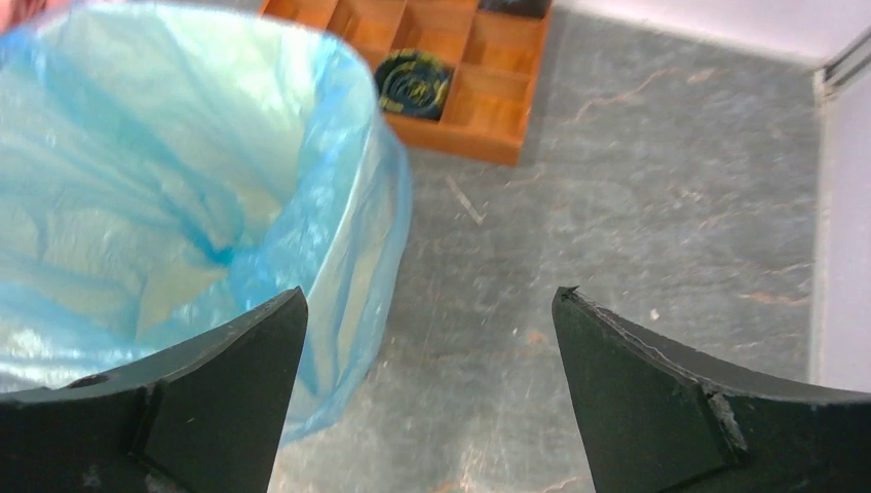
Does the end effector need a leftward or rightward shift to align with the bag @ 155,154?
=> left
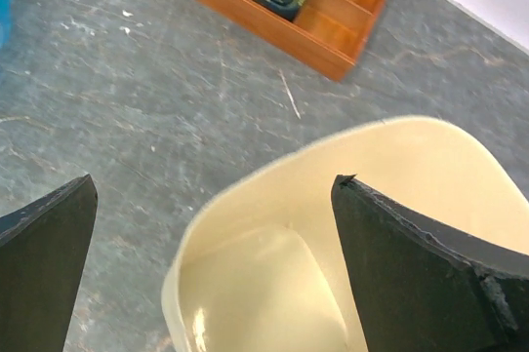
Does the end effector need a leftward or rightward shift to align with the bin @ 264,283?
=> right
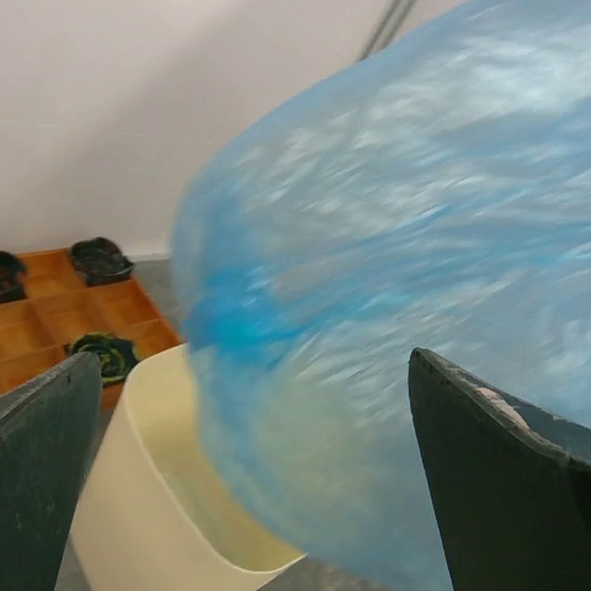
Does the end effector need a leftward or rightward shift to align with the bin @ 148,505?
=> left
